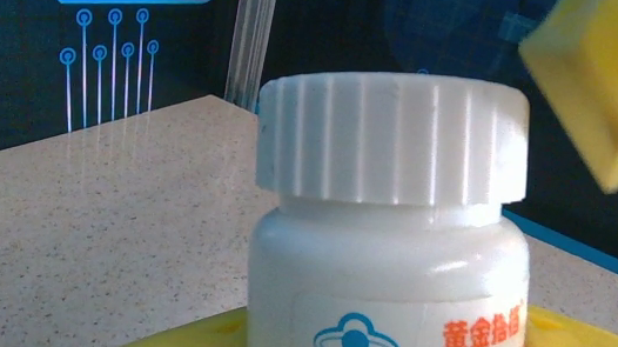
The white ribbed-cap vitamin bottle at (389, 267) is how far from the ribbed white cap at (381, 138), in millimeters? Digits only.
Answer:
15
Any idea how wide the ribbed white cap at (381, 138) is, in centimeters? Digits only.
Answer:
1.5
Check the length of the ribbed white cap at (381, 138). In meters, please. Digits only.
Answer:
0.037
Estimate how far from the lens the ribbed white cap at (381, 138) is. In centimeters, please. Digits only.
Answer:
5.3
